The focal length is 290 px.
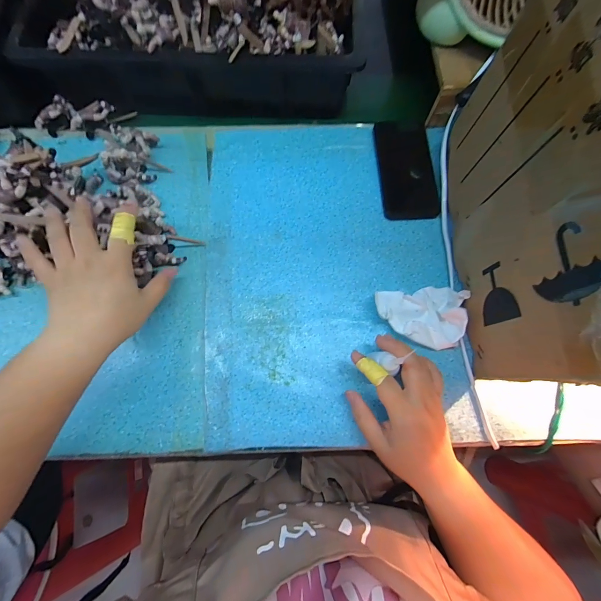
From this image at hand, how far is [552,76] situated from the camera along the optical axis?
0.224m

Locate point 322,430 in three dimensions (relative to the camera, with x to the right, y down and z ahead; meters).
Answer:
(0.024, 0.143, 0.322)

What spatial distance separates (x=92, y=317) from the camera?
25.2 cm

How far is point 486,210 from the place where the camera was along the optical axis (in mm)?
303

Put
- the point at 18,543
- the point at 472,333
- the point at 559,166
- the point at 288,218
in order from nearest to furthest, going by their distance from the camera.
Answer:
the point at 559,166, the point at 472,333, the point at 288,218, the point at 18,543

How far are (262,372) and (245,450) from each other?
0.274ft

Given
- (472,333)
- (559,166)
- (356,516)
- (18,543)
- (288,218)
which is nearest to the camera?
(559,166)

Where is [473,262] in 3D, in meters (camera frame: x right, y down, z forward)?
(0.193, -0.043, 0.328)

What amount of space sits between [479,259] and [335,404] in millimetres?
222

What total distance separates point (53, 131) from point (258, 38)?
1.047ft

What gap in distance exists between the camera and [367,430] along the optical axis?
0.967 feet

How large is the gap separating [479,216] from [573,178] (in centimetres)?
11.0

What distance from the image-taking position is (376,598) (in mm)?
224

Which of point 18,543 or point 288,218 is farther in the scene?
point 18,543

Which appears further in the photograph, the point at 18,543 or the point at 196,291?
the point at 18,543

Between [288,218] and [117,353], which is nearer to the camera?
[117,353]

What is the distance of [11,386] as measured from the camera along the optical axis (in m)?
0.218

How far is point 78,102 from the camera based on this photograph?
0.420 metres

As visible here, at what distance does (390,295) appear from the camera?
0.347 meters

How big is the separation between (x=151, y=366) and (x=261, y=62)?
41.2 cm

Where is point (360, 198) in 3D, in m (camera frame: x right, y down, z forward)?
(0.082, -0.139, 0.401)

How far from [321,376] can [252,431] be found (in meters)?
0.097

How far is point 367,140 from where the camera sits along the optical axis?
1.403ft
